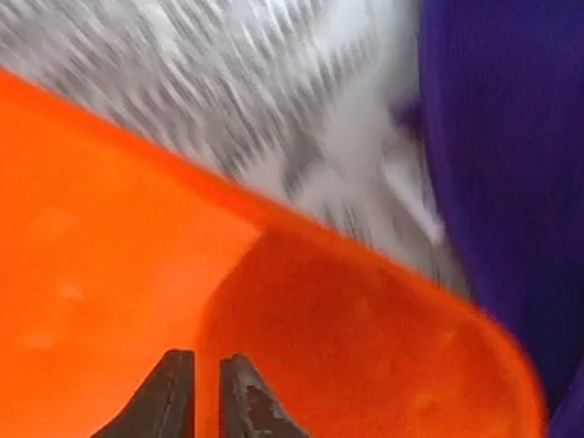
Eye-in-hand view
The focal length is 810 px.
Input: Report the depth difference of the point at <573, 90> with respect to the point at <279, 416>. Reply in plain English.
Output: 9.0 cm.
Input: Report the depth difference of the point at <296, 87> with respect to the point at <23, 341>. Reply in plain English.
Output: 5.0 cm.
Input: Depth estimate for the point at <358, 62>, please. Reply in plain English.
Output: Somewhere near 22.5 cm.
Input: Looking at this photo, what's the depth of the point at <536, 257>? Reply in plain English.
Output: That's 20.1 cm.
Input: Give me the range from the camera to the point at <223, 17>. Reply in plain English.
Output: It's about 22.6 cm away.
